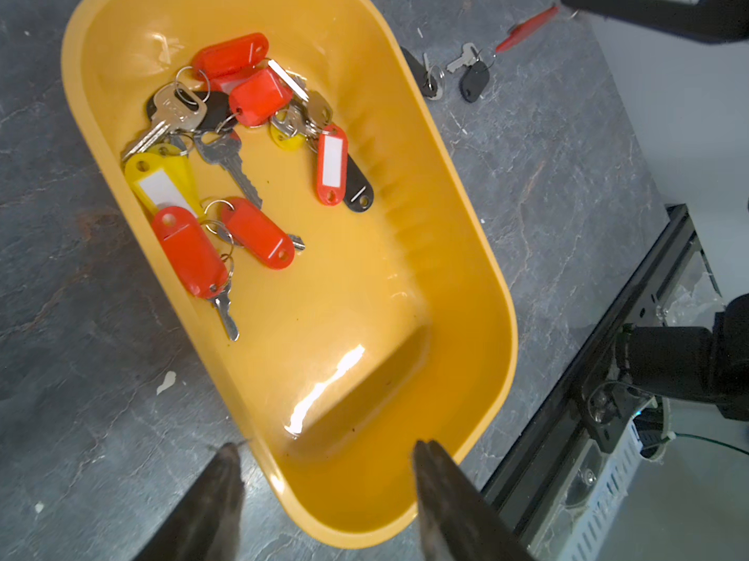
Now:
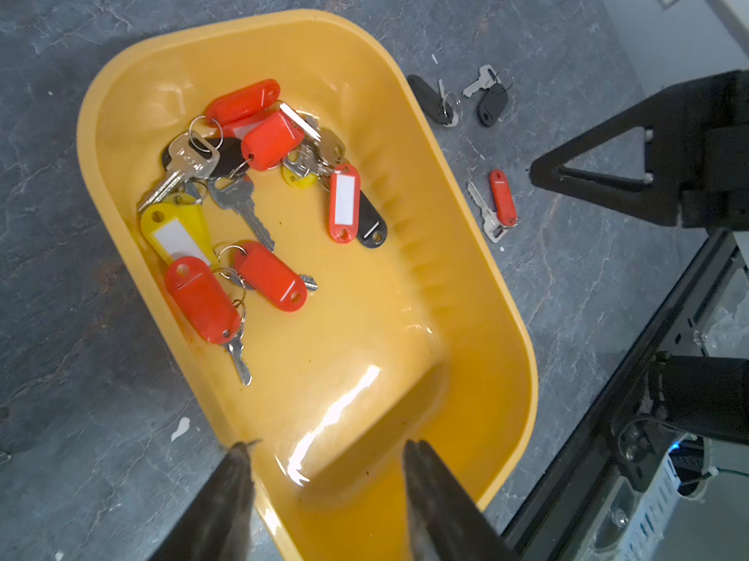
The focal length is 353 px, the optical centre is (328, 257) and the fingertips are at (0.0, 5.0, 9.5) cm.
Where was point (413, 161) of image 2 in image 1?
[400, 122]
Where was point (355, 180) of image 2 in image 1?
[343, 142]
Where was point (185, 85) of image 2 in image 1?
[170, 34]
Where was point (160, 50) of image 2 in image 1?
out of view
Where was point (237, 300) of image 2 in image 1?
[224, 255]
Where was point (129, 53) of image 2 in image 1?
out of view
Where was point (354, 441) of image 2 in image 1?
[340, 399]
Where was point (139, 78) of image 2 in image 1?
[125, 13]
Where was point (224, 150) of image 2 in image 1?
[211, 103]
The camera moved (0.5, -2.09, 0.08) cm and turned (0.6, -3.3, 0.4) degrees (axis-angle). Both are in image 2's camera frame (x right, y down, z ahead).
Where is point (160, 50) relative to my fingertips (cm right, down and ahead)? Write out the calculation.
Match in image 1: out of view, so can't triangulate
Depth by eye: about 14.3 cm
Right of the camera: about -6.8 cm
Down from the camera: about -7.9 cm
Offset = (right, down, depth) - fingertips = (-6.8, -7.9, 14.3) - (0.0, 5.0, 9.5) = (-6.8, -12.9, 4.8) cm
Between the fingers? no
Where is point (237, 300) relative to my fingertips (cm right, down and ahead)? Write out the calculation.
Match in image 1: (224, 255)
Lens distortion: small, but non-square pixels can throw off triangulation
Depth by eye: about 19.7 cm
Right of the camera = (x - centre x) * depth / focal length = (237 - 328) * 19.7 / 353 = -5.1 cm
Down from the camera = (y - centre y) * depth / focal length = (300 - 257) * 19.7 / 353 = 2.4 cm
Offset = (right, down, depth) - fingertips = (-5.1, 2.4, 19.7) - (0.0, 5.0, 9.5) = (-5.1, -2.6, 10.2) cm
Between the fingers? no
